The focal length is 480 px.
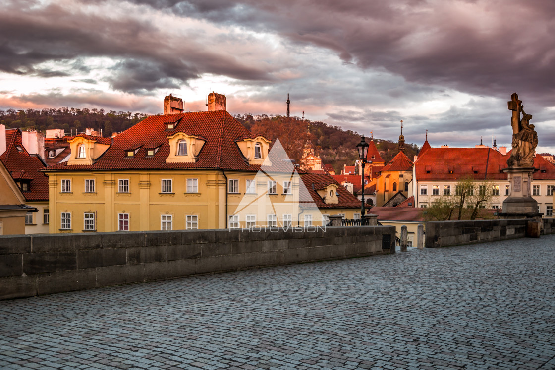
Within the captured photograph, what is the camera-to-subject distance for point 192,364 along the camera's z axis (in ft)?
14.8

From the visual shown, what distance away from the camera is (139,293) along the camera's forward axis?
25.5 feet

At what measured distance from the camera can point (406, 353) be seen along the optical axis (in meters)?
5.01

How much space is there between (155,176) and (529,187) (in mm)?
26406

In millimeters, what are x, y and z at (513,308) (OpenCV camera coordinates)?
(3582, 1872, 7242)

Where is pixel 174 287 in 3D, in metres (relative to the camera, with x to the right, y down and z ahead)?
(-1.81, 1.80, 8.38)

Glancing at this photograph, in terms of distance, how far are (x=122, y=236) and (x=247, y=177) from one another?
29.6 meters

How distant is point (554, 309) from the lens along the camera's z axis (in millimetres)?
7227

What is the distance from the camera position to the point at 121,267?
8.37 metres

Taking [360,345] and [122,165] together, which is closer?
[360,345]

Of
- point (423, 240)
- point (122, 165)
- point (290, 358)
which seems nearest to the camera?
point (290, 358)

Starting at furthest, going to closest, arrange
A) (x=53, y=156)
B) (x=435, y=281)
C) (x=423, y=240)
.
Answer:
(x=53, y=156) → (x=423, y=240) → (x=435, y=281)

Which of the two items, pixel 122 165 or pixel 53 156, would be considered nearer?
pixel 122 165

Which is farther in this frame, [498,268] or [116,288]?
[498,268]

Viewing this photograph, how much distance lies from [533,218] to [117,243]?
69.2ft

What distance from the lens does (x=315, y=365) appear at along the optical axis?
4.58 metres

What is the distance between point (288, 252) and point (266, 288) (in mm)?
2957

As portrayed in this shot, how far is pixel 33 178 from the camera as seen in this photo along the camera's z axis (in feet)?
153

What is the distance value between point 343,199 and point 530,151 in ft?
93.5

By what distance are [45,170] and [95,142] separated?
17.7 feet

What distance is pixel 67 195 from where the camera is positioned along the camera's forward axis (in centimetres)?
4119

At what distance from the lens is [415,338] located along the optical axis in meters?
5.55

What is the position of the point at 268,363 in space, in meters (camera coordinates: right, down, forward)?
(-0.09, 1.72, 4.60)
